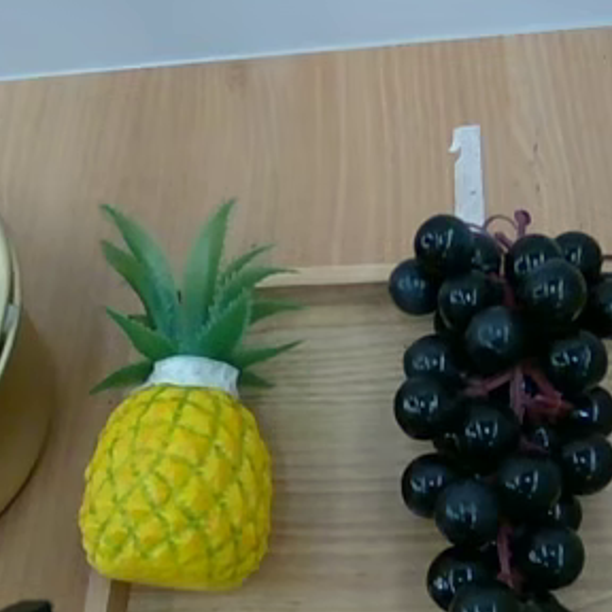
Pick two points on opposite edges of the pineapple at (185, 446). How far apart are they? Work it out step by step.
Real size ≈ 12.5 cm
Opposite edges: (174, 588), (205, 223)
Size in pixels = sqrt((205 - 174)^2 + (588 - 223)^2) = 366 px
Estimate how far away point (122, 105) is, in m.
0.406
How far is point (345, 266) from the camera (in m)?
0.318
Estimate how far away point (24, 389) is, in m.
0.303
